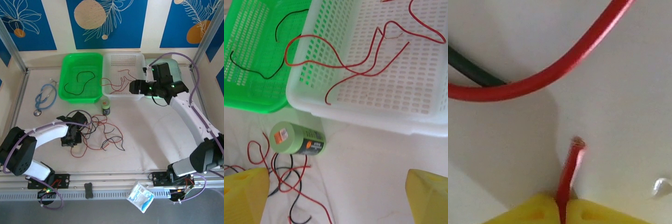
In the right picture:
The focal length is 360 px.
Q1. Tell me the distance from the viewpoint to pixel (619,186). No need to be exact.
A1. 3 in

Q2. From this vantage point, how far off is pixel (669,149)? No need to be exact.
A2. 3 in

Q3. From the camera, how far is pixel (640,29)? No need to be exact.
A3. 3 in

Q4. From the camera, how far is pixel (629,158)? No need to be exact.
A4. 3 in

